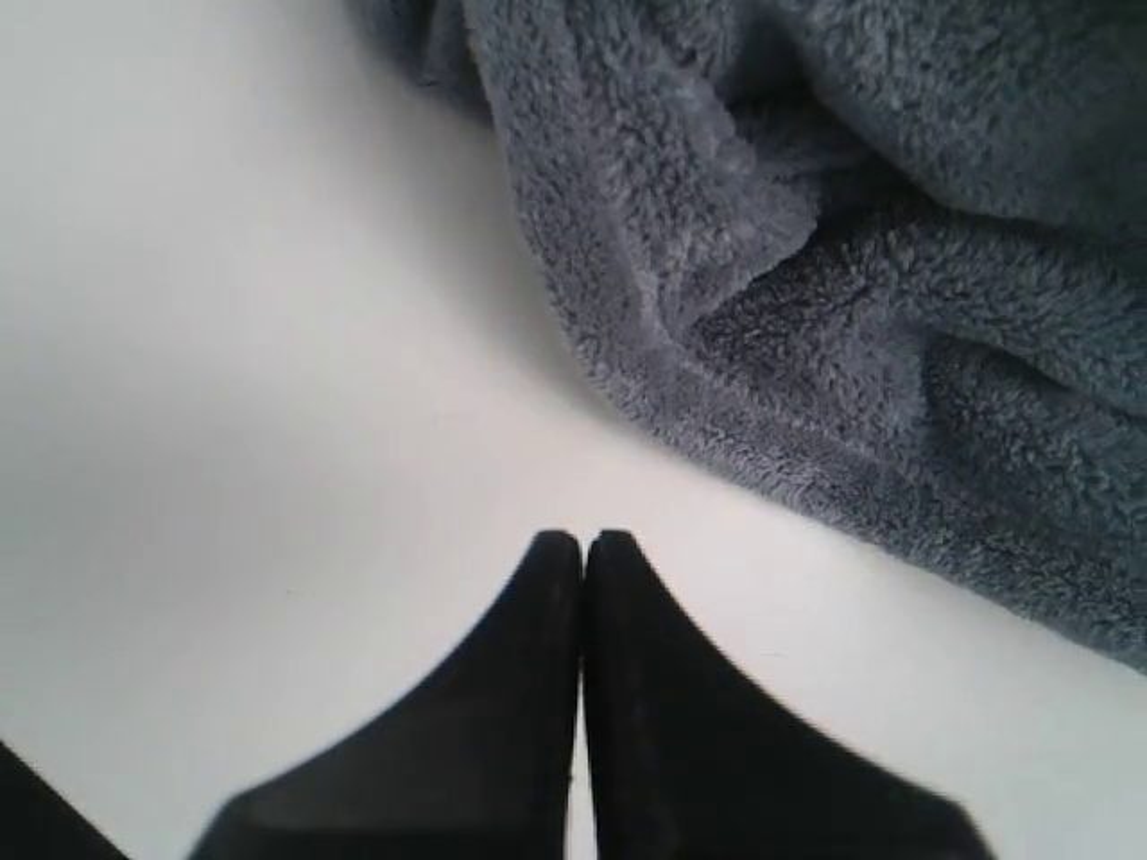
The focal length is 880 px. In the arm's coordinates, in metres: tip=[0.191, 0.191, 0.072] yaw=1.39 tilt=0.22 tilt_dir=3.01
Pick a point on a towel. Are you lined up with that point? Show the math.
Towel: at (834, 232)
Going straight down, the gripper lands at: (577, 496)
Gap right in the picture ≈ 0.049 m
Gap up in the picture ≈ 0.059 m
Picture right, in the arm's axes = (cos(yaw), sin(yaw)) = (cos(1.39), sin(1.39)) = (0.180, 0.984)
Picture up, in the arm's axes = (-sin(yaw), cos(yaw)) = (-0.984, 0.180)
Move = gap right * picture right + gap up * picture up = 0.049 * (0.180, 0.984) + 0.059 * (-0.984, 0.180) = (-0.049, 0.059) m
Goal = tip + move = (0.191, 0.191) + (-0.049, 0.059) = (0.142, 0.250) m
Length of the move = sqrt((-0.049)^2 + 0.059^2) = 0.077 m
Lined up (within 0.02 m)? 0.077 >= 0.02, so no
